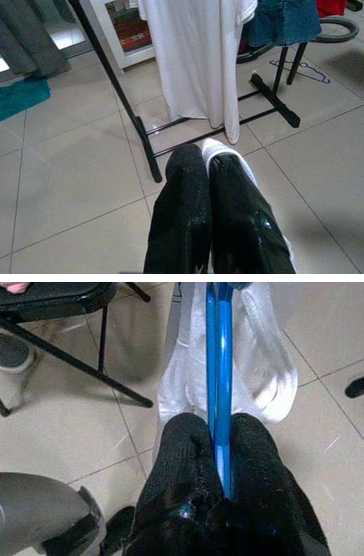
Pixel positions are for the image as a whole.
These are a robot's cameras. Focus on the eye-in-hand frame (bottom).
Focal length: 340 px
### distance camera the folding chair at (49, 284)
a: 22.6cm
b: 39.1cm
c: 67.6cm
c

### How far back from the lens is the spot at pixel (209, 315)?
a: 10.3cm
b: 6.8cm
a

### depth of the spot at pixel (339, 442)
a: 46.5cm
b: 87.2cm
b

### How far does the spot at pixel (75, 325) lie from the point of view of this shot?
a: 51.8cm
b: 23.7cm
c: 113.4cm
d: 248.3cm
c

